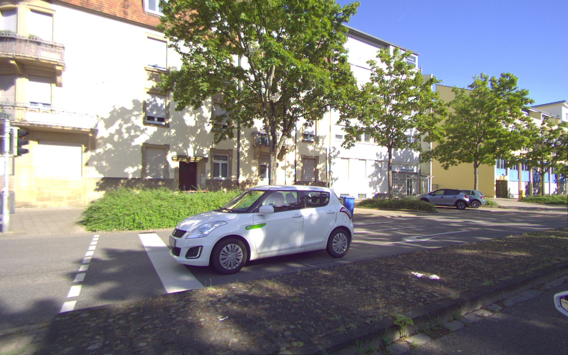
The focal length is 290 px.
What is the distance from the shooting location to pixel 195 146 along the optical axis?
66.4 ft

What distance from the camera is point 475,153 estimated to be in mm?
26405

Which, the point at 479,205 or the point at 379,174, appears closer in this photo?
the point at 479,205

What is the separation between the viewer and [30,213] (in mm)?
12720

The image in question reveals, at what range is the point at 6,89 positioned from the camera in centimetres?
1584

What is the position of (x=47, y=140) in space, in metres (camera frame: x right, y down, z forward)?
(-13.31, -2.08, 16.23)

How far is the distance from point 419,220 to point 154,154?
53.0ft

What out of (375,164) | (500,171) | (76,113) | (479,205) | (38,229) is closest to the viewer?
(38,229)

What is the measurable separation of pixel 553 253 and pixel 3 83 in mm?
23907

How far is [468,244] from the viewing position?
6.50 m

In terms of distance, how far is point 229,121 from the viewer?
2150 cm

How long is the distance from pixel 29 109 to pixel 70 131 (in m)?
2.02

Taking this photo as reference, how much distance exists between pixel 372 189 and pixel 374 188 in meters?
0.30

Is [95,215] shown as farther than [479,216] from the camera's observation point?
No

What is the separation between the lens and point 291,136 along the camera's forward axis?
24.1m

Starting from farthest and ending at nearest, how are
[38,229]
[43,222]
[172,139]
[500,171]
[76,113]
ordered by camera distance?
[500,171]
[172,139]
[76,113]
[43,222]
[38,229]

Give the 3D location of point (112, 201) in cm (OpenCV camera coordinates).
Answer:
(-633, 75, 1060)

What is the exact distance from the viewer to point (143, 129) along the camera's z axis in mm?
18525

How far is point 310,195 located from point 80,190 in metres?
15.9

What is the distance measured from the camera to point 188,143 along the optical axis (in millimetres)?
19956

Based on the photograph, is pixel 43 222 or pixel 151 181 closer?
pixel 43 222

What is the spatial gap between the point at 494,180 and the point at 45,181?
53726 mm

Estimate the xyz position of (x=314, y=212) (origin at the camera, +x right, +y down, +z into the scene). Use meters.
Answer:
(0.58, 0.64, 5.91)
